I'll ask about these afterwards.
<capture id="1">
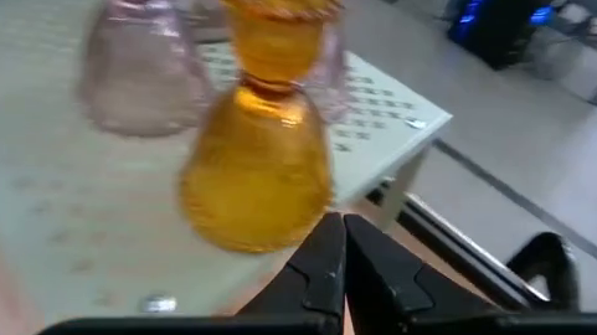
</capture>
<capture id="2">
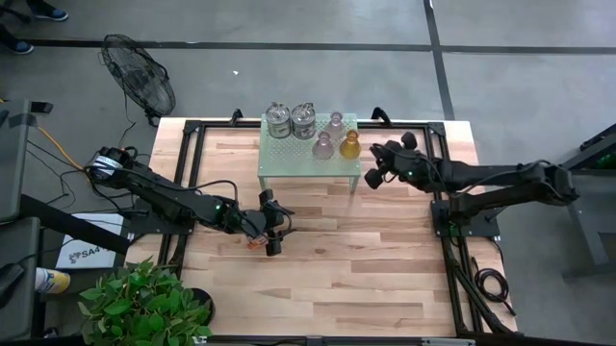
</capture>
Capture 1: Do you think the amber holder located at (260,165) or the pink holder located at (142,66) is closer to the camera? amber holder
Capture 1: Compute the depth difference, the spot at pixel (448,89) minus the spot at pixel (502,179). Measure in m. 0.5
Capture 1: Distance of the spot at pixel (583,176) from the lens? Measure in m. 1.9
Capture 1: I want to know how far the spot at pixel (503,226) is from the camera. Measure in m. 1.6
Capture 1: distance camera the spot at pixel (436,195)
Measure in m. 1.7
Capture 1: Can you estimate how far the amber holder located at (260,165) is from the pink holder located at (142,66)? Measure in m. 0.1
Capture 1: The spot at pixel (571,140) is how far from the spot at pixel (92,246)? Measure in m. 2.5
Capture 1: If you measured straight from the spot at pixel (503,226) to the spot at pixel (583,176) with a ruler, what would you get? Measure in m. 0.7
